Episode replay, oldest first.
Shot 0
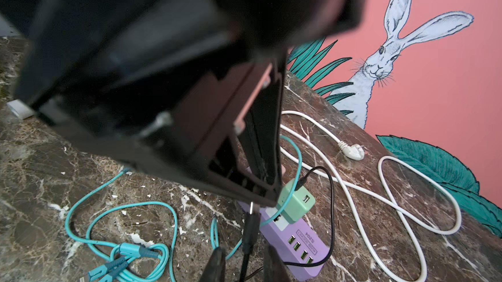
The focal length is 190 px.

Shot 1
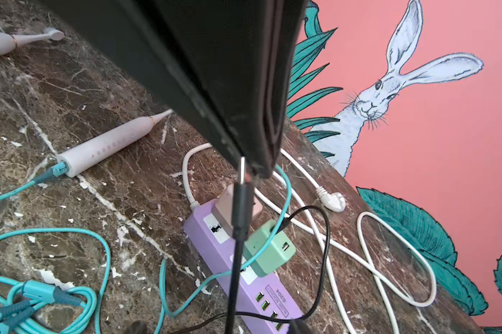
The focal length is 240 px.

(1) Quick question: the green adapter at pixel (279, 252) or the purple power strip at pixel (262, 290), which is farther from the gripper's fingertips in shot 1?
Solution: the purple power strip
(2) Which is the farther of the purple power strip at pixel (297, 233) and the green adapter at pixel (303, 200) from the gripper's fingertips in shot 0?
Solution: the purple power strip
